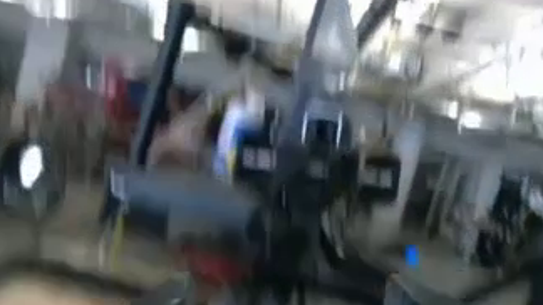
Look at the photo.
Operator: The point at [128, 12] is how far from the camera in metres? Use a full sentence.
Robot: Relative to the camera, the point at [128, 12] sits at a depth of 3.36 metres.
Operator: What distance separates the point at [431, 56] from the camera in metres? Use a full sentence.
Robot: As far as I can tell, the point at [431, 56] is 3.24 metres from the camera.
Operator: please estimate depth for the point at [423, 47]
Measure in metres. Use a full sentence.
Robot: The point at [423, 47] appears at a camera distance of 3.24 metres.
